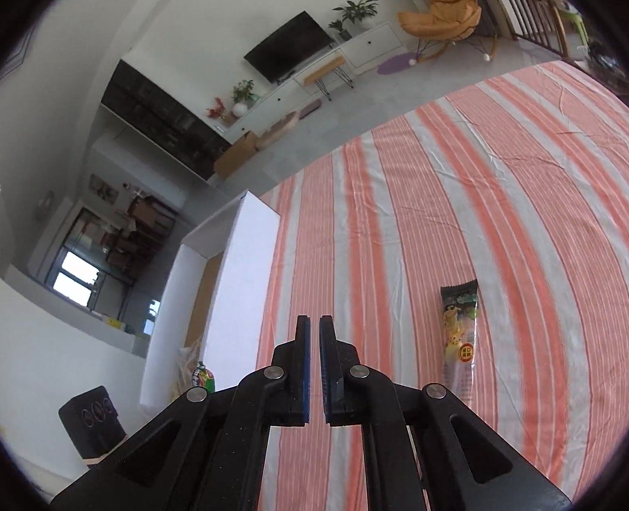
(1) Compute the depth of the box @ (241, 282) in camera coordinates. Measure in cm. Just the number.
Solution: 39.8
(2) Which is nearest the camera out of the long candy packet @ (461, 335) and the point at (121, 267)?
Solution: long candy packet @ (461, 335)
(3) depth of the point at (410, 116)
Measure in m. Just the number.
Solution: 0.429
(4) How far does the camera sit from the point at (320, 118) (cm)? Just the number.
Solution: 202.4
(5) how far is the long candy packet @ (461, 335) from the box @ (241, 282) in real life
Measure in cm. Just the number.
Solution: 33.2
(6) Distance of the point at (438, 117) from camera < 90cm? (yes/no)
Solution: Yes
